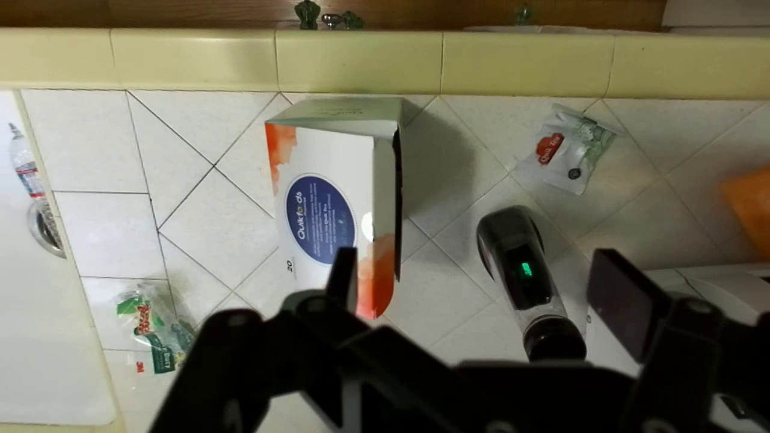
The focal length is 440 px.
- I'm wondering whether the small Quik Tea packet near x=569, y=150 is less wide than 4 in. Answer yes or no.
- Yes
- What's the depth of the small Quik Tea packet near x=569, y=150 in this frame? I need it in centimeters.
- Approx. 43 cm
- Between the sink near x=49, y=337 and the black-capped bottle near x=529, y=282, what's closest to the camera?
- The black-capped bottle
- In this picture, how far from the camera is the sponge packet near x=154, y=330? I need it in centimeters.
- Approx. 51 cm
